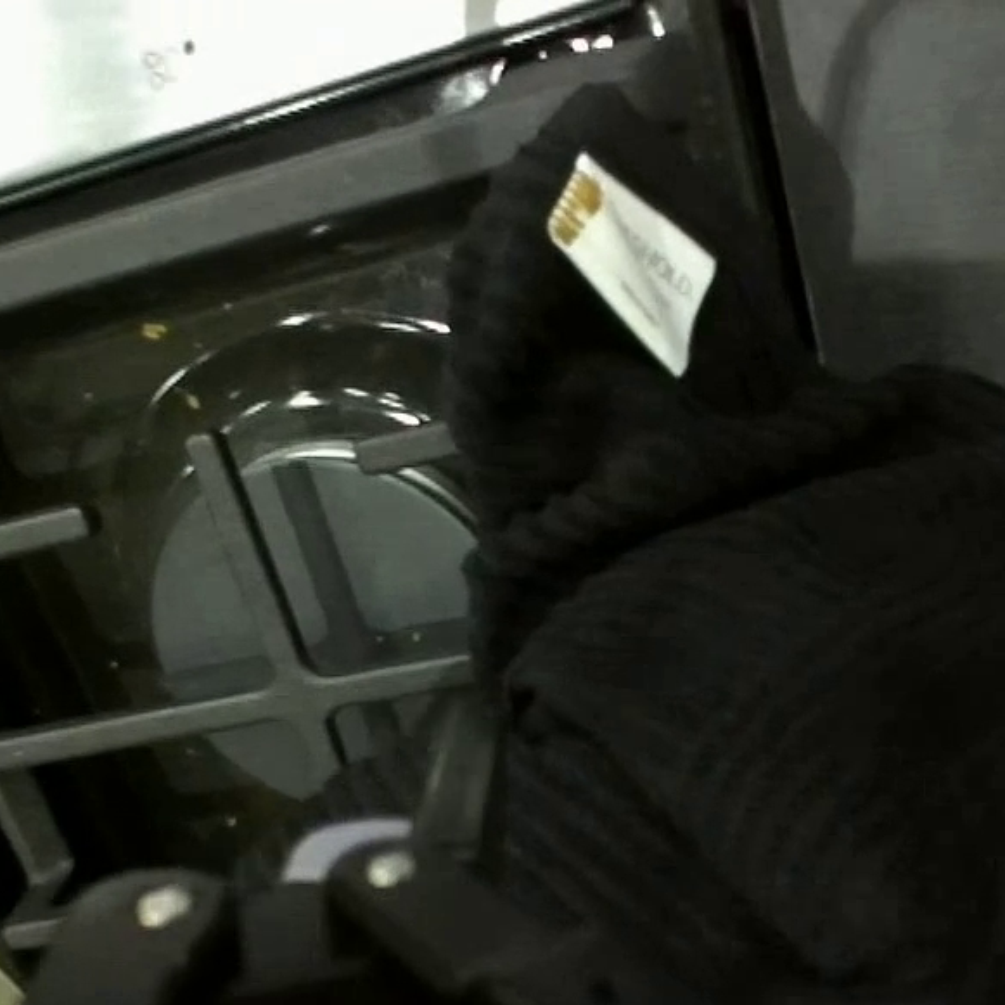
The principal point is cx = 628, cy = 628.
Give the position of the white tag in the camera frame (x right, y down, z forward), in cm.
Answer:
(0.5, -7.3, 25.9)
